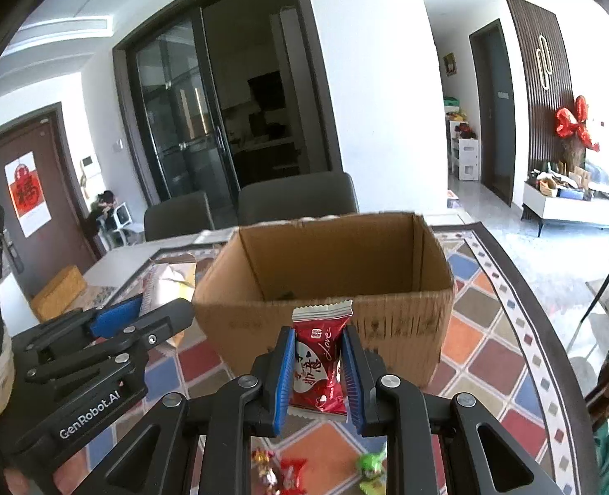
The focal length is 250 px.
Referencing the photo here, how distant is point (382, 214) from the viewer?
0.944ft

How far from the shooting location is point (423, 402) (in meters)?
0.060

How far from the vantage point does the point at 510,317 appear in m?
0.271

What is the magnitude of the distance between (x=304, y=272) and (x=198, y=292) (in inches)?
6.19

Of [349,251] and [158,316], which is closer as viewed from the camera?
[158,316]

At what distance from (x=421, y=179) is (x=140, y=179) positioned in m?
2.012

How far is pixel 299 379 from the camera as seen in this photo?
0.357 ft

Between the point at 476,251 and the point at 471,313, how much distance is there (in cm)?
18.2

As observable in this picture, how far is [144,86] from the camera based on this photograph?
1.376 metres

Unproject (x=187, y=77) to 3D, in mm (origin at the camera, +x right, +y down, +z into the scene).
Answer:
(-809, -1174, 1321)

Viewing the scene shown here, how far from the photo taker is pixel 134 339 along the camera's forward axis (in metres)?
0.088

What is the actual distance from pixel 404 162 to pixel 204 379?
135.1 centimetres

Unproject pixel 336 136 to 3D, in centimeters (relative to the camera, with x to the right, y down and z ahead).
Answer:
(16.3, -59.7, 127.0)

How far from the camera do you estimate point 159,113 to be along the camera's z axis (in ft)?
4.890

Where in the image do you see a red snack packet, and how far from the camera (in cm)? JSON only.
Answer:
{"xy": [319, 362], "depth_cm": 10.8}

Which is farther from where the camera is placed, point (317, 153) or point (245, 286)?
point (317, 153)

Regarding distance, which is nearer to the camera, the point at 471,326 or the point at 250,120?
the point at 471,326

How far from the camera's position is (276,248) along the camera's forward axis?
0.336m
